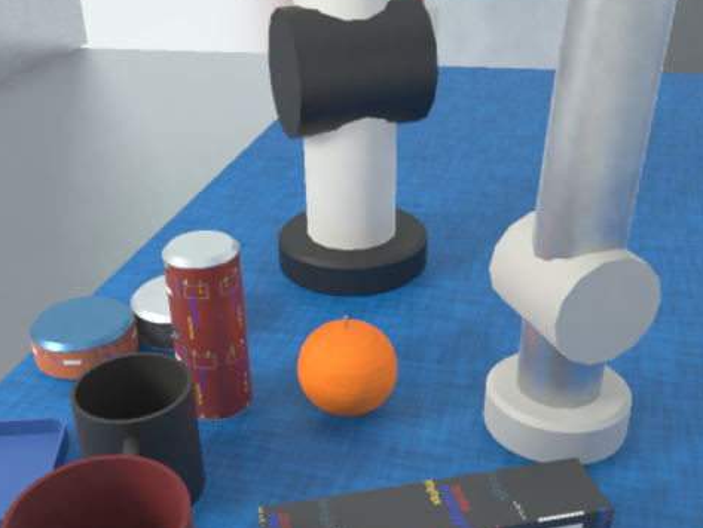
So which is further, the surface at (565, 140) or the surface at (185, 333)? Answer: surface at (185, 333)
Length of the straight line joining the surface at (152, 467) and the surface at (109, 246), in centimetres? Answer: 253.3
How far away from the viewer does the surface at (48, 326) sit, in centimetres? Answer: 67.6
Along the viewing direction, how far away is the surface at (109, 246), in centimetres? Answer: 285.4
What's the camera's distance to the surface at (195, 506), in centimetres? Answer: 54.2
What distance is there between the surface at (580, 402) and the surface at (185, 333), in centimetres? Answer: 26.8
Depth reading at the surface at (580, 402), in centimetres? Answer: 57.4
